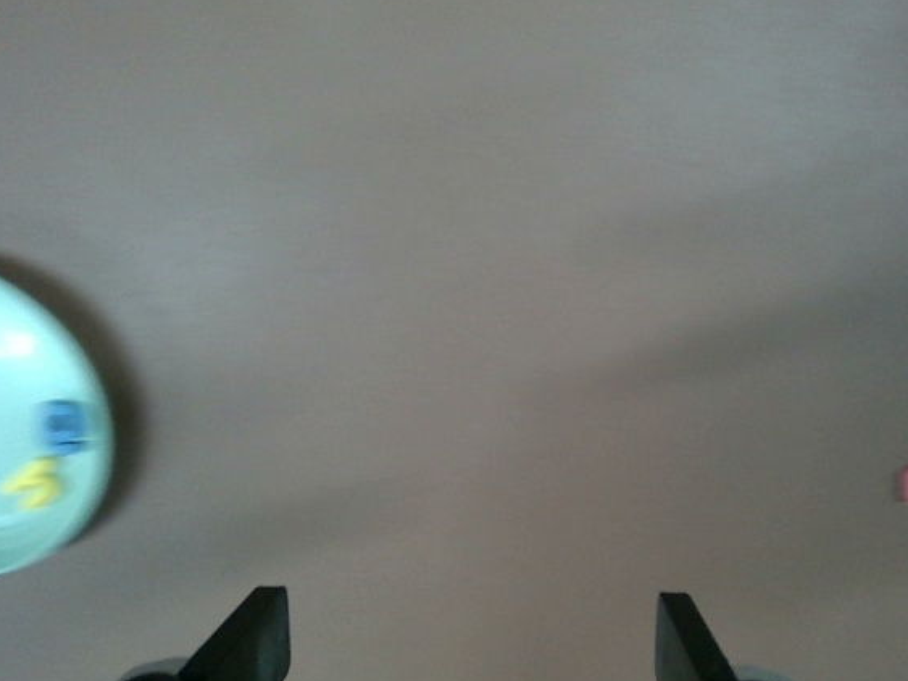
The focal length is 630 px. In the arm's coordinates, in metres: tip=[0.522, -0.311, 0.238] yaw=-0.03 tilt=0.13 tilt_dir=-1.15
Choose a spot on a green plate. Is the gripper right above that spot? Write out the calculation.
Green plate: at (50, 412)
Spot straight below the gripper: (474, 405)
Offset right in the picture ≈ -0.256 m
Offset up in the picture ≈ 0.008 m
Picture right, in the arm's axes = (cos(yaw), sin(yaw)) = (cos(-0.03), sin(-0.03)) = (1.000, -0.030)
Picture up, in the arm's axes = (-sin(yaw), cos(yaw)) = (0.030, 1.000)
Move = offset right × picture right + offset up × picture up = -0.256 × (1.000, -0.030) + 0.008 × (0.030, 1.000) = (-0.256, 0.016) m
Target = tip + move = (0.522, -0.311) + (-0.256, 0.016) = (0.266, -0.295) m
Distance to move = √((-0.256)² + 0.016²) = 0.256 m
Lined up (within 0.02 m)? 0.256 ≥ 0.02, so no
